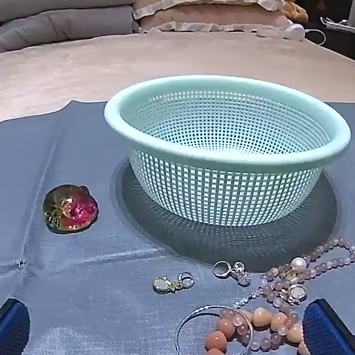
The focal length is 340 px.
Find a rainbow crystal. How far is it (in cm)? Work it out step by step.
Position in the image: (71, 208)
Endpoints: (42, 210), (98, 207)
Apparent size = sqrt((98 - 42)^2 + (210 - 207)^2) = 56 px
True size: about 4.7 cm
Depth = focal length * true size / apparent size = 340 * 4.7 / 56 = 28.5 cm
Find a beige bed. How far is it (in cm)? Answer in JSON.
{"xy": [67, 81], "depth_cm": 64.4}
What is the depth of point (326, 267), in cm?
23.1
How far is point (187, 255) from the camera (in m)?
0.25
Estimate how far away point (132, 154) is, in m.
0.25
